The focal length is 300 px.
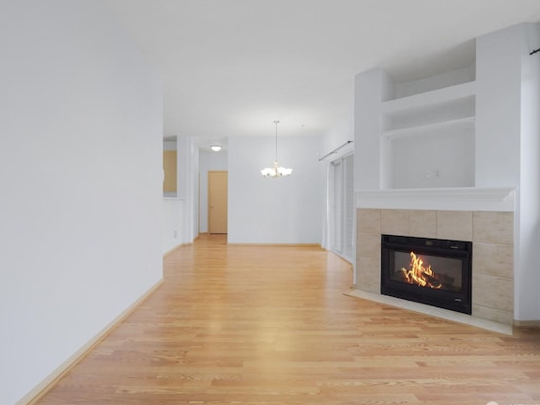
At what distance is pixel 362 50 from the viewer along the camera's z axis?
3.21 meters

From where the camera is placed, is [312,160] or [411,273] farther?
[312,160]

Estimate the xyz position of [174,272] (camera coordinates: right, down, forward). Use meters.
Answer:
(-1.49, 1.08, 4.57)

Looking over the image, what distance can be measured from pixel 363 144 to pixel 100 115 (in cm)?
293

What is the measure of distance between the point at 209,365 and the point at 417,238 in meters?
2.50

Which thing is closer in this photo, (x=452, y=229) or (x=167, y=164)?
(x=452, y=229)

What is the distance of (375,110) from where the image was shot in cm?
372

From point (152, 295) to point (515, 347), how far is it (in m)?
3.39

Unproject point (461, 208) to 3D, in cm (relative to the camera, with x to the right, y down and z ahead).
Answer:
(187, 5, 300)

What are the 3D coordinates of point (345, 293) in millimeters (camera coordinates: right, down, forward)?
(902, 1100, 3654)

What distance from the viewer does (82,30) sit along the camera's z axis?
6.79ft

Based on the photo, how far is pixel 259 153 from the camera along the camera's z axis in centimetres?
756

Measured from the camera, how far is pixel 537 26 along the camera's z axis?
9.08 feet

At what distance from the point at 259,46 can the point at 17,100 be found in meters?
2.23

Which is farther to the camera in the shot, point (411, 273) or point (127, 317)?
point (411, 273)

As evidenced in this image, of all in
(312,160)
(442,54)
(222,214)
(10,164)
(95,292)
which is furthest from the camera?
(222,214)

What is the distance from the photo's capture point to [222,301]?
3.28 meters

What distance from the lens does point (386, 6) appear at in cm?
247

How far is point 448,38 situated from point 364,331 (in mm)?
2896

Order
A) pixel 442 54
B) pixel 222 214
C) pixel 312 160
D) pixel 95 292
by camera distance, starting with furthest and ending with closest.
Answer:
1. pixel 222 214
2. pixel 312 160
3. pixel 442 54
4. pixel 95 292

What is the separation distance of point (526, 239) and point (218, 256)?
4.70 meters

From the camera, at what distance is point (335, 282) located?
417 cm

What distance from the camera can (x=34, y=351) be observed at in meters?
1.61
